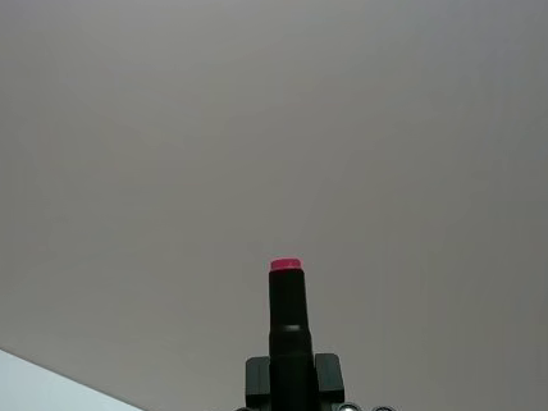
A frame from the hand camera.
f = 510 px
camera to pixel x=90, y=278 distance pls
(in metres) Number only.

0.619

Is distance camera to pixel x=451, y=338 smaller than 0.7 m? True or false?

True

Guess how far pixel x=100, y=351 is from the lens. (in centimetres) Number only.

61.5

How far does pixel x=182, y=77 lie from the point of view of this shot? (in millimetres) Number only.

537

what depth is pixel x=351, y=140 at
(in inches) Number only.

17.7

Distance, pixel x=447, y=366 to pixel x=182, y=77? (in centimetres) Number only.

38.2

